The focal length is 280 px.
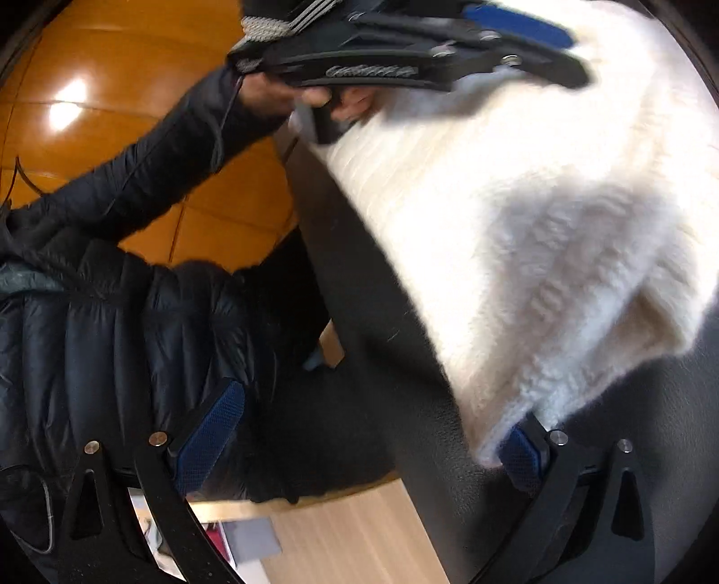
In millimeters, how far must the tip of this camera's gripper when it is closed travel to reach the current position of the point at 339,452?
205

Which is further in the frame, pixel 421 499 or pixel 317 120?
pixel 317 120

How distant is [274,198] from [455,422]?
1.33 metres

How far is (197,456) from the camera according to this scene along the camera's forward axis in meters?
0.06

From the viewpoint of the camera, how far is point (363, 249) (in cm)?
21.8

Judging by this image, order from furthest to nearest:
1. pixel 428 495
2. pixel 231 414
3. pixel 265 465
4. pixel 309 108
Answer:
pixel 265 465
pixel 309 108
pixel 428 495
pixel 231 414

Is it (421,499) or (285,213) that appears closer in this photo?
(421,499)

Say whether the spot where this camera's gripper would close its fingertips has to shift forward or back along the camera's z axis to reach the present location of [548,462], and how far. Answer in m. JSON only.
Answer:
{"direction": "back", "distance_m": 0.073}

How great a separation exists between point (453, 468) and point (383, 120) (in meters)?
0.22

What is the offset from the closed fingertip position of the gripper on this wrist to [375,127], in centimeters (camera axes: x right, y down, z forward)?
(1.4, -15.6, 3.9)

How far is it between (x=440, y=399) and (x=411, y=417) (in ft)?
0.08

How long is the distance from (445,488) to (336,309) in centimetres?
15.9

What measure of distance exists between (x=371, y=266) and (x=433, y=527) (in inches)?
7.34

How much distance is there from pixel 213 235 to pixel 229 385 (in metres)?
1.32

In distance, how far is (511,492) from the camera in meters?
0.10

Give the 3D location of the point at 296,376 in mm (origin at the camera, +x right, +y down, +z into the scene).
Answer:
(-73, 98, 336)

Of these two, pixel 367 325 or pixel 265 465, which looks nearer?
pixel 367 325

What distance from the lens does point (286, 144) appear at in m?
0.42

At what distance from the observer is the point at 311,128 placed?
0.18 m

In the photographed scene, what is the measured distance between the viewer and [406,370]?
0.16m

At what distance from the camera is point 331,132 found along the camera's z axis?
0.19m

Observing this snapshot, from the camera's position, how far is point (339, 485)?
0.926ft

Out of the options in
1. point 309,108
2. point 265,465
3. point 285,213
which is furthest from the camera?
point 285,213

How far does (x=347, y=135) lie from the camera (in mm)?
192

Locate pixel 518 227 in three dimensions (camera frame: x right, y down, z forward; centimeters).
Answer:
(6.6, -2.8, 9.5)

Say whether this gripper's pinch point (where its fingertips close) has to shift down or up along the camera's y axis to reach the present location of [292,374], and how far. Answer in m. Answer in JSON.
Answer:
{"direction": "down", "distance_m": 0.060}

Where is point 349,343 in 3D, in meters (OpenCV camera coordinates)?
(-0.003, 0.034, 0.209)
